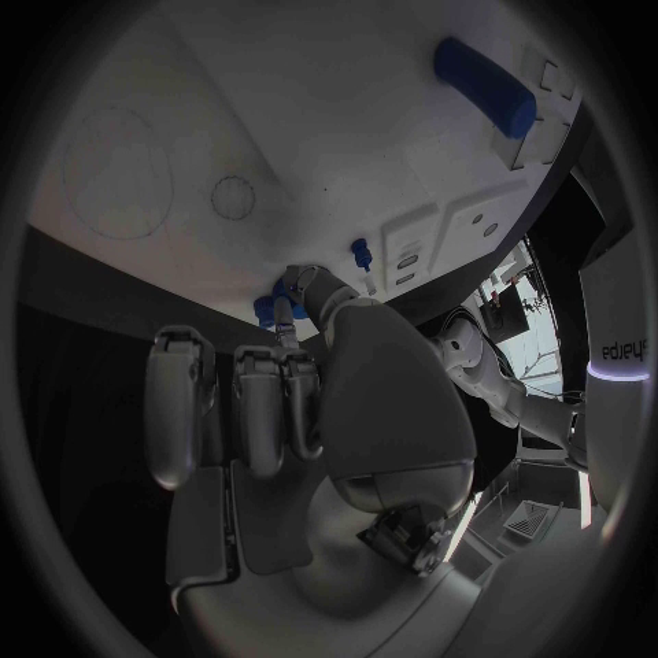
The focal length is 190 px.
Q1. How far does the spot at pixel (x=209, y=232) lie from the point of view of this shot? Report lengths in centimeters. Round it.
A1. 9 centimeters

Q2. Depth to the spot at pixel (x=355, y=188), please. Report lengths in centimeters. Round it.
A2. 10 centimeters

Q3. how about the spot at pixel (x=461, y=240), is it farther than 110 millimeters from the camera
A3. yes

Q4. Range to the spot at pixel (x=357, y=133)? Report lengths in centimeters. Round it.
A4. 7 centimeters

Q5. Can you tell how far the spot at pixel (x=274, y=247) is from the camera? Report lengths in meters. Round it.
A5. 0.12 meters

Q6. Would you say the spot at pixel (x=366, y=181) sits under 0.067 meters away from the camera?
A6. no

